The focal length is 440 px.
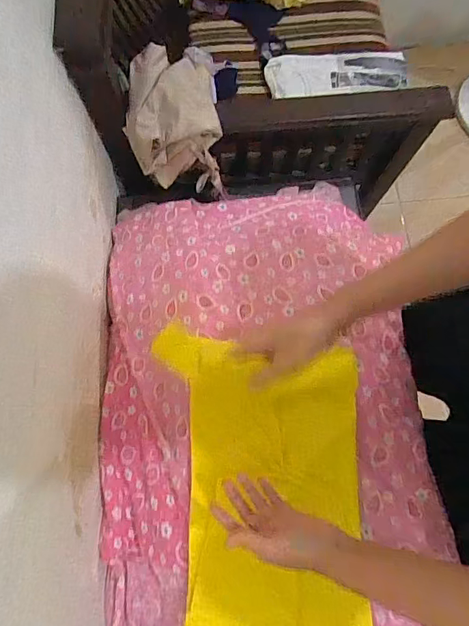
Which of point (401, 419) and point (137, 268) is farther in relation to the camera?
point (137, 268)

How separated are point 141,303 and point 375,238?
1.338 feet

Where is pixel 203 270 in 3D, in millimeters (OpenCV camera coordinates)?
(-50, -69, 677)

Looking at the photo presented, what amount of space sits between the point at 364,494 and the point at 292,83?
809 millimetres

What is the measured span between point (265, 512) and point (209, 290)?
30.5cm

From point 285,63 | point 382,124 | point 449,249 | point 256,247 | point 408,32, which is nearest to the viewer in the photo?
point 449,249

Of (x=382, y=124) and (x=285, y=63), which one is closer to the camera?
(x=382, y=124)

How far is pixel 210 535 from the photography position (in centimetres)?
59.9

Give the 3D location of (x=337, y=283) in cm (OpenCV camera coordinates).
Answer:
(15.4, -4.9, 67.5)

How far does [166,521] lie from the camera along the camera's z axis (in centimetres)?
63.6

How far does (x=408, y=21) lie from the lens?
126.5 cm

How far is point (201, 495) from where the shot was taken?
0.606m

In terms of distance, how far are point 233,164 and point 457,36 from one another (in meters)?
0.959

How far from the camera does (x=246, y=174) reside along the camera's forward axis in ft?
3.341

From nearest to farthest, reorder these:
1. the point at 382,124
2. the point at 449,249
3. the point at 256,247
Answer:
the point at 449,249
the point at 256,247
the point at 382,124

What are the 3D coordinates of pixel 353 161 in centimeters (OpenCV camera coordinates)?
(27.6, -35.8, 101.1)

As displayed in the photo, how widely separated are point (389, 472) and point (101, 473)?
0.418 metres

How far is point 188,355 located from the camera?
0.498 metres

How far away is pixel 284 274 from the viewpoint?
67.0 cm

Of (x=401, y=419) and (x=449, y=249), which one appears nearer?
(x=449, y=249)

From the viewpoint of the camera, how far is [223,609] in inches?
22.70

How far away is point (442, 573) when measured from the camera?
405 mm

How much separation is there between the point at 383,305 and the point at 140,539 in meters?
0.495
